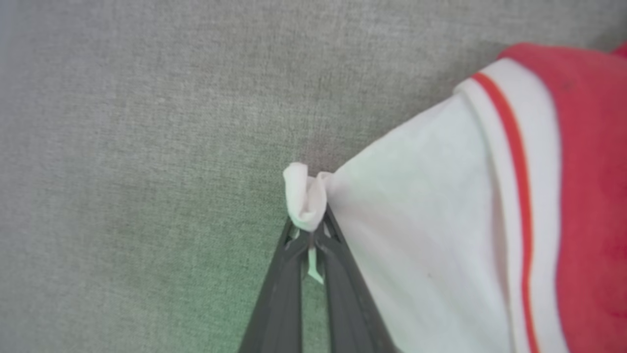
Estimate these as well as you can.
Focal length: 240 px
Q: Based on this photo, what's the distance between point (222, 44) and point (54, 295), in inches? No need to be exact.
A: 6
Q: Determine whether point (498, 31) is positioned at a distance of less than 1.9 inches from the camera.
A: no
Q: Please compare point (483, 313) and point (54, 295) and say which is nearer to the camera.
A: point (483, 313)
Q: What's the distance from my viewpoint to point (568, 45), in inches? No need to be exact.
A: 3
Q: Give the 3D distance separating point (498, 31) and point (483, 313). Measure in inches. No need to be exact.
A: 4
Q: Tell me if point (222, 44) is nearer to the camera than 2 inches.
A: no
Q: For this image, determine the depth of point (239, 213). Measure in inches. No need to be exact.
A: 4
